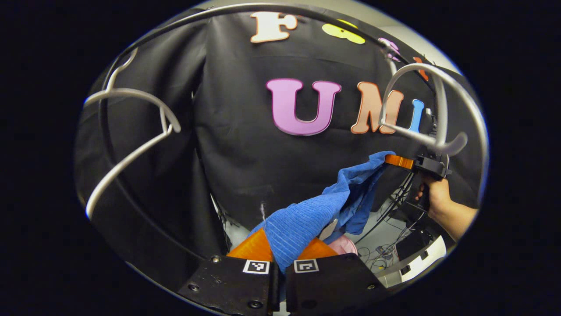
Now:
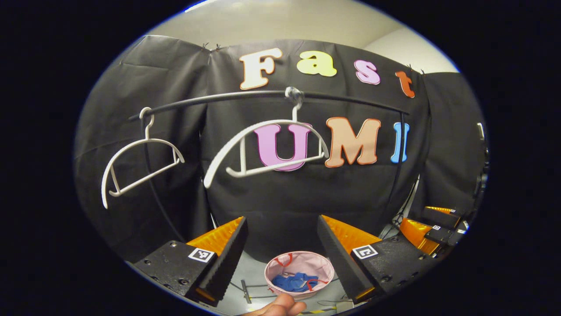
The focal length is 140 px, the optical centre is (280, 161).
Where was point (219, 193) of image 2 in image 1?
[221, 167]
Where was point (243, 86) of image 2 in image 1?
[254, 39]
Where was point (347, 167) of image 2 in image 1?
[369, 135]
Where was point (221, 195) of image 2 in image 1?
[223, 168]
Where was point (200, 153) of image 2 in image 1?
[193, 118]
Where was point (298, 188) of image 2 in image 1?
[318, 157]
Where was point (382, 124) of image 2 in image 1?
[404, 98]
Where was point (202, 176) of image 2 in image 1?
[197, 147]
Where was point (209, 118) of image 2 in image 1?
[207, 73]
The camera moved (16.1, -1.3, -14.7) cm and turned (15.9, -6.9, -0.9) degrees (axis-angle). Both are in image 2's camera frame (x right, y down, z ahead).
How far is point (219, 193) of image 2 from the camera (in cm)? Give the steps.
Match in image 1: (221, 167)
Lens distortion: too large to triangulate
Estimated depth: about 78.3 cm
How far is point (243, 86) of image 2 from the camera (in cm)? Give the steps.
Match in image 1: (254, 39)
Lens distortion: too large to triangulate
Estimated depth: about 64.8 cm
